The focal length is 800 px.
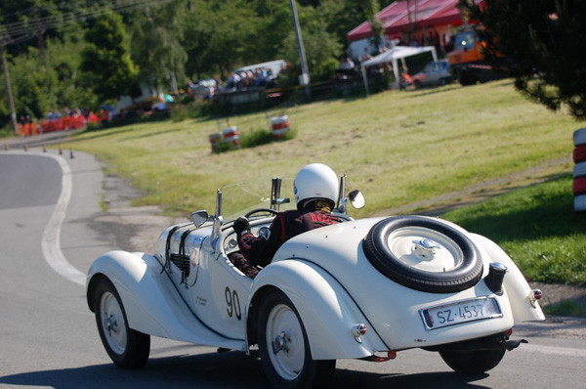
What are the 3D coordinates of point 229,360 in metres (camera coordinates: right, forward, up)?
(-0.54, 6.68, -1.39)

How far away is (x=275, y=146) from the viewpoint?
27953 mm

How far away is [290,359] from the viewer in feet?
16.3

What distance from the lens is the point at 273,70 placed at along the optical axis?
64.2 meters

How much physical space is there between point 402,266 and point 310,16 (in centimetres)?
6312

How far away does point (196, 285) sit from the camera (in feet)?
20.9

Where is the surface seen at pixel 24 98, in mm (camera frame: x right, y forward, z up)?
(-26855, 79750, 9636)

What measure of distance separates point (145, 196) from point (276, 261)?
1558cm

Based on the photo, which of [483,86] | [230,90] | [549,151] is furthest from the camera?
[230,90]

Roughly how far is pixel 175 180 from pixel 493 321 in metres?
18.6

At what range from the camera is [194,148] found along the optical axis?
32906mm

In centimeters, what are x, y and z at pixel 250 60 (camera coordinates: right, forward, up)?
(-396, 7419, 1251)

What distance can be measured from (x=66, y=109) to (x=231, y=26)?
16.9 metres

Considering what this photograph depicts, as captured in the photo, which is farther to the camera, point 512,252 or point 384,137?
point 384,137

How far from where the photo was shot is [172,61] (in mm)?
58719

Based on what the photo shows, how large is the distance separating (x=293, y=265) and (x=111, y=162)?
2779 cm

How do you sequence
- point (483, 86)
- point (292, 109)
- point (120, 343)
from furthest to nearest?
point (292, 109), point (483, 86), point (120, 343)

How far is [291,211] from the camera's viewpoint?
5.64m

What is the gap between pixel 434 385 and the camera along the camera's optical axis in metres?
5.19

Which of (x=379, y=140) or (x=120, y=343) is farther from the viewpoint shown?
(x=379, y=140)

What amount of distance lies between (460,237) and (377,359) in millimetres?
984

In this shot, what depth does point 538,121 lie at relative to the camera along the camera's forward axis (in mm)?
22891

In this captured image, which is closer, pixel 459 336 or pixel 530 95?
pixel 459 336
